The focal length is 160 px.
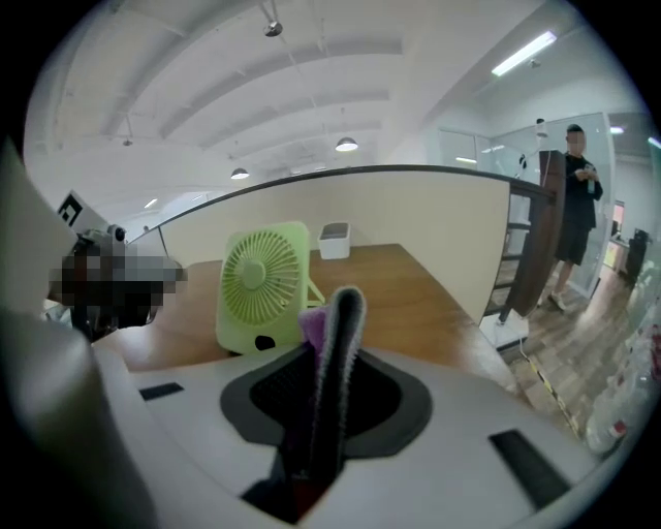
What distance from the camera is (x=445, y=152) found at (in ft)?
7.764

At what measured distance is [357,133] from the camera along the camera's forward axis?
13.234 ft

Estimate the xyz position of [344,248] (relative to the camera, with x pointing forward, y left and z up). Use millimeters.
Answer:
(444, -35, 49)

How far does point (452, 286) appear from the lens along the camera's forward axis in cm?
57.3

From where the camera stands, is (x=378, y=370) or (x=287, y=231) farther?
(x=287, y=231)

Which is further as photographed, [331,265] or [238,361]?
[331,265]

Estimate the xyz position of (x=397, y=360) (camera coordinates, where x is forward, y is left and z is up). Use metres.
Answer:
(0.073, -0.035, -0.051)

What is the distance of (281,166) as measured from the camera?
16.246 ft

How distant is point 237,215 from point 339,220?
0.419 meters

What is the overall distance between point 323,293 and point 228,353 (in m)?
0.187

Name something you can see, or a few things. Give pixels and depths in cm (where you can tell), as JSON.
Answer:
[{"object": "cloth", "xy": [311, 328], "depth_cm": 9.6}, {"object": "person", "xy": [575, 195]}, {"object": "fan", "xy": [262, 285], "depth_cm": 16.6}]

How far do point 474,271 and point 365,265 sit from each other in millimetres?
549

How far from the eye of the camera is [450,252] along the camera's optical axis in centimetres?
52.3

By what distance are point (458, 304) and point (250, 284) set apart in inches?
11.96

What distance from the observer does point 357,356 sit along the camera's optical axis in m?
0.079

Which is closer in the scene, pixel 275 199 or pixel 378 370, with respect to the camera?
pixel 378 370

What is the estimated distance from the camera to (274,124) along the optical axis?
10.582ft

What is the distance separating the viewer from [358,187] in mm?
486
